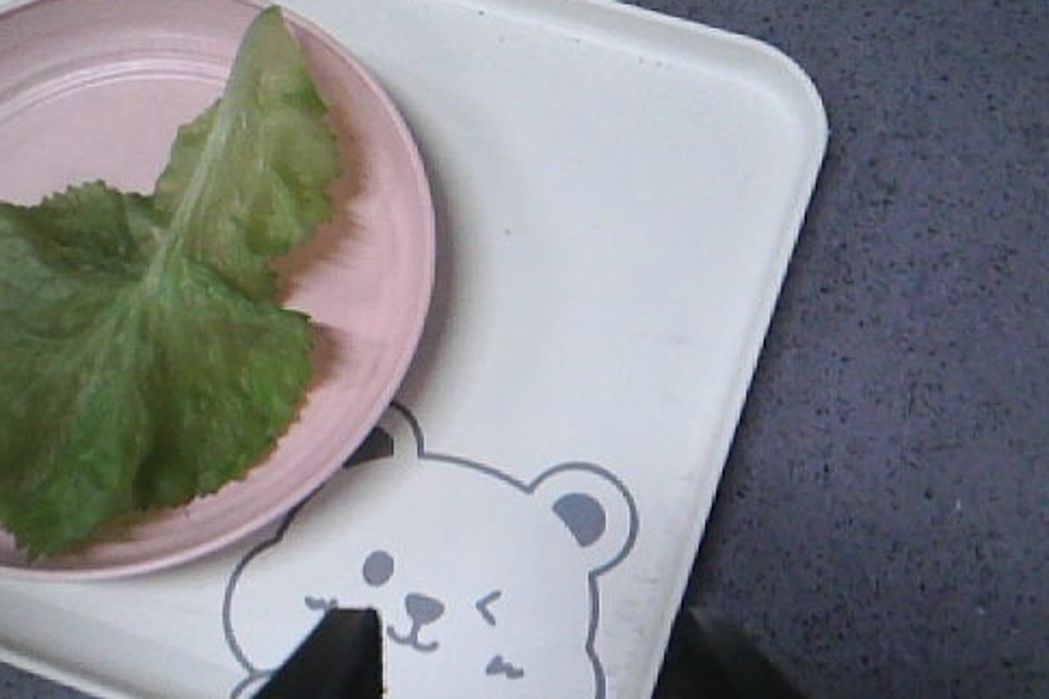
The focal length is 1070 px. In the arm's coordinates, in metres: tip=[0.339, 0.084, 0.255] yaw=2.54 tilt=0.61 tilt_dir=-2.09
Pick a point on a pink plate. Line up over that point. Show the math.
Pink plate: at (70, 85)
Spot straight below the gripper: (551, 684)
Error right in the picture ≈ -0.165 m
Error up in the picture ≈ 0.197 m
Picture right, in the arm's axes = (cos(yaw), sin(yaw)) = (cos(2.54), sin(2.54)) = (-0.824, 0.566)
Picture up, in the arm's axes = (-sin(yaw), cos(yaw)) = (-0.566, -0.824)
Move = error right × picture right + error up × picture up = -0.165 × (-0.824, 0.566) + 0.197 × (-0.566, -0.824) = (0.024, -0.256) m
Goal = tip + move = (0.339, 0.084) + (0.024, -0.256) = (0.363, -0.172) m
Length of the move = √(0.024² + (-0.256)²) = 0.257 m
Lined up before the move (within 0.02 m)? 0.257 ≥ 0.02, so no
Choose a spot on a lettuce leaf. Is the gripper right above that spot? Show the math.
Lettuce leaf: at (100, 366)
Spot straight below the gripper: (551, 684)
Error right in the picture ≈ -0.131 m
Error up in the picture ≈ 0.088 m
Picture right, in the arm's axes = (cos(yaw), sin(yaw)) = (cos(2.54), sin(2.54)) = (-0.824, 0.566)
Picture up, in the arm's axes = (-sin(yaw), cos(yaw)) = (-0.566, -0.824)
Move = error right × picture right + error up × picture up = -0.131 × (-0.824, 0.566) + 0.088 × (-0.566, -0.824) = (0.058, -0.147) m
Goal = tip + move = (0.339, 0.084) + (0.058, -0.147) = (0.397, -0.063) m
Length of the move = √(0.058² + (-0.147)²) = 0.158 m
Lined up (within 0.02 m)? 0.158 ≥ 0.02, so no
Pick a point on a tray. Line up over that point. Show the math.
Tray: at (623, 156)
Spot straight below the gripper: (551, 684)
Error right in the picture ≈ 0.022 m
Error up in the picture ≈ 0.169 m
Picture right, in the arm's axes = (cos(yaw), sin(yaw)) = (cos(2.54), sin(2.54)) = (-0.824, 0.566)
Picture up, in the arm's axes = (-sin(yaw), cos(yaw)) = (-0.566, -0.824)
Move = error right × picture right + error up × picture up = 0.022 × (-0.824, 0.566) + 0.169 × (-0.566, -0.824) = (-0.114, -0.127) m
Goal = tip + move = (0.339, 0.084) + (-0.114, -0.127) = (0.225, -0.043) m
Length of the move = √((-0.114)² + (-0.127)²) = 0.171 m
Lined up before the move (within 0.02 m)? 0.171 ≥ 0.02, so no
